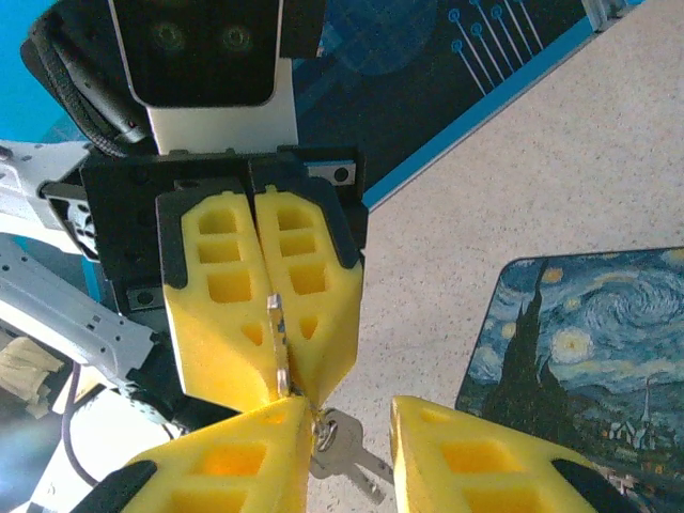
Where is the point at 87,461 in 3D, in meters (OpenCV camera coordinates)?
(-0.468, 0.366, 0.755)

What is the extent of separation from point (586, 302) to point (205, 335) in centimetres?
23.1

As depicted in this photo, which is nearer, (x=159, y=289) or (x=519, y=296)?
(x=159, y=289)

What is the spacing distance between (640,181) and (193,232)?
1.342 feet

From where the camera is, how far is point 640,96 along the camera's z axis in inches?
17.48

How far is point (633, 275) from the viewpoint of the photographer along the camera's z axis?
0.239 m

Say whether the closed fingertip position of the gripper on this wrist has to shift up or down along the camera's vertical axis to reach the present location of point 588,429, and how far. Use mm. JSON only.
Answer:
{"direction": "down", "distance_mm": 48}

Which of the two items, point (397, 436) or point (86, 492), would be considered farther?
point (86, 492)

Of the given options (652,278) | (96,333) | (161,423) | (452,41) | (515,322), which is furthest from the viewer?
(452,41)

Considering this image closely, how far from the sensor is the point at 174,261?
0.106 meters

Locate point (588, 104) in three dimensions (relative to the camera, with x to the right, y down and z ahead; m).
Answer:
(0.292, -0.187, 0.494)

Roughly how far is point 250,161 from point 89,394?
1.028 meters

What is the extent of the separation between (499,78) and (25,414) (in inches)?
143.83

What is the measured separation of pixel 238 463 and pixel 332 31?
667 millimetres

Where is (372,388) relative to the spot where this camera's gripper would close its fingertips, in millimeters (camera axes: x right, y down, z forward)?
(28, 94, 327)

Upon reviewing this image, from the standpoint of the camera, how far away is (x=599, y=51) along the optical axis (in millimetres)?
553

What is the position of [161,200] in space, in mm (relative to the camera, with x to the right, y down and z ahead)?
(-52, -17, 119)

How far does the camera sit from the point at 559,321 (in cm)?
25.1

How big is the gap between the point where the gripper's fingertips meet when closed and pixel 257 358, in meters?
0.024

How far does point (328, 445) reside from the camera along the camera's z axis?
10.2 centimetres

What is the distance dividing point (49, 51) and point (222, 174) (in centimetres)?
10.3

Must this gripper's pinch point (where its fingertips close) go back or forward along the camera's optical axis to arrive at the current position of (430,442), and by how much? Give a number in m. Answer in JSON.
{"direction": "back", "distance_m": 0.024}

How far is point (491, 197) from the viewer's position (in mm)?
498

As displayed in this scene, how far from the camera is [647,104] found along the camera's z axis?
16.97 inches

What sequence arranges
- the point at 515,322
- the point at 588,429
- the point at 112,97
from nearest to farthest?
the point at 112,97
the point at 588,429
the point at 515,322

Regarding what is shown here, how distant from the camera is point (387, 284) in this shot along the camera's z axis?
51.8cm

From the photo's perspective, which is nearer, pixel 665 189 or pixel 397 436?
pixel 397 436
